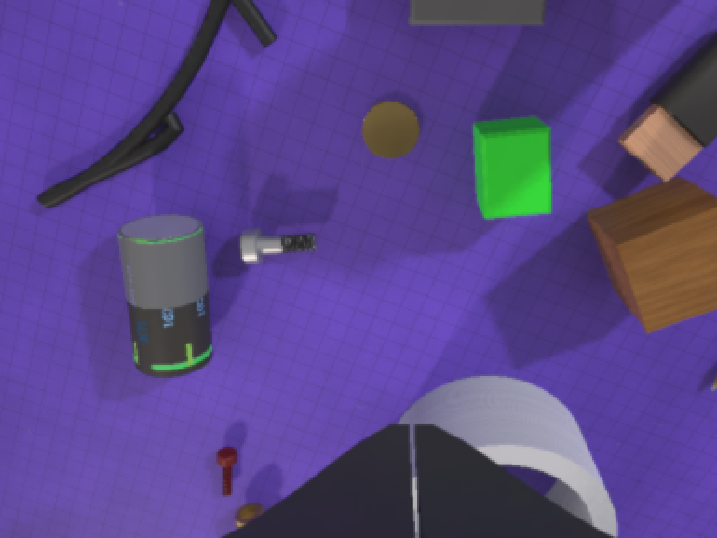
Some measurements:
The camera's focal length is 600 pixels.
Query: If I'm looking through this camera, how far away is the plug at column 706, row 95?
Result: It's about 21.3 cm away.
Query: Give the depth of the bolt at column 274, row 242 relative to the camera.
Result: Maybe 25.0 cm.
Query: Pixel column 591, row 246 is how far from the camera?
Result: Roughly 25.4 cm.
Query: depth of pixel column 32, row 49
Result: Roughly 23.6 cm.
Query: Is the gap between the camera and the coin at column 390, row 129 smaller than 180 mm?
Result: No
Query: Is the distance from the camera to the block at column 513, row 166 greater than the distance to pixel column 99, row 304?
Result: No
